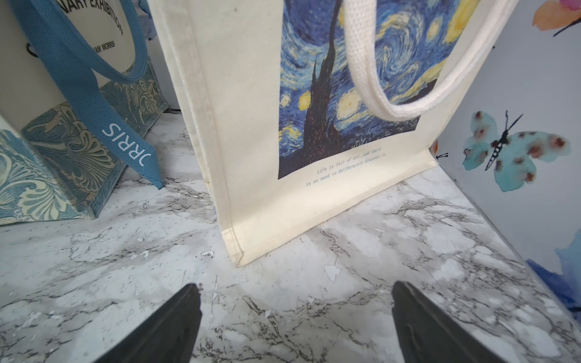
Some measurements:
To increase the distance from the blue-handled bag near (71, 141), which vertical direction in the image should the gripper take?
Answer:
down
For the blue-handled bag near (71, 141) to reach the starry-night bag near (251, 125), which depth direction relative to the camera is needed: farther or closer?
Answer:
closer
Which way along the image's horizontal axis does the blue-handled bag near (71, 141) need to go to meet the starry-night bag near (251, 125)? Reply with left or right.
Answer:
right
